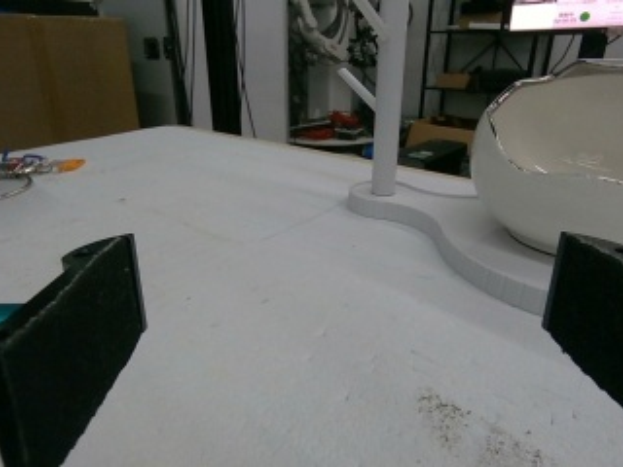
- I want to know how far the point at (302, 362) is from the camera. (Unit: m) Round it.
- 0.2 m
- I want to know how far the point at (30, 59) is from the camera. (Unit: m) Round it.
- 1.6 m
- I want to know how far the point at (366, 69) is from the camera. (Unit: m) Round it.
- 2.7 m
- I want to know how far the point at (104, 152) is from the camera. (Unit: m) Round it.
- 0.6 m
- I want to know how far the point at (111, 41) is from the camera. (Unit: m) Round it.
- 1.8 m
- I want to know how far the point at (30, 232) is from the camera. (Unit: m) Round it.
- 0.3 m
